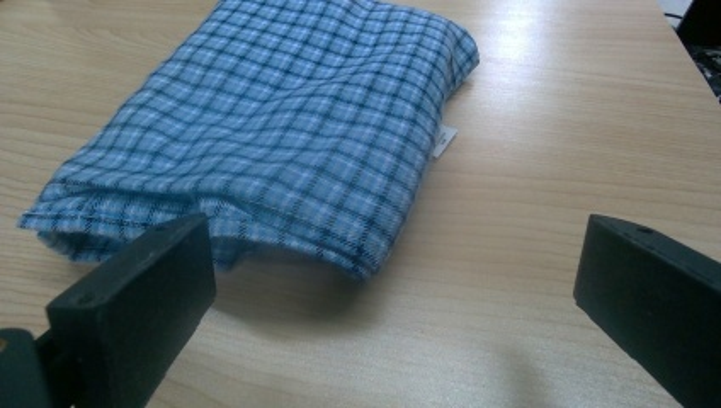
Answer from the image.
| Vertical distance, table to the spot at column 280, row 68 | 1.4in. |
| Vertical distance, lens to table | 4.7in. |
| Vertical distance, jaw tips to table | 1.2in. |
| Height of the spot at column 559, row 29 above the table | 0.0in. |
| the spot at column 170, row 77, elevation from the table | 1.5in. |
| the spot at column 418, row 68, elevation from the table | 1.2in. |
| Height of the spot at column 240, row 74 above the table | 1.4in. |
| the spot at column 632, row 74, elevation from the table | 0.0in. |
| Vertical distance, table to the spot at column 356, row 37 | 1.3in. |
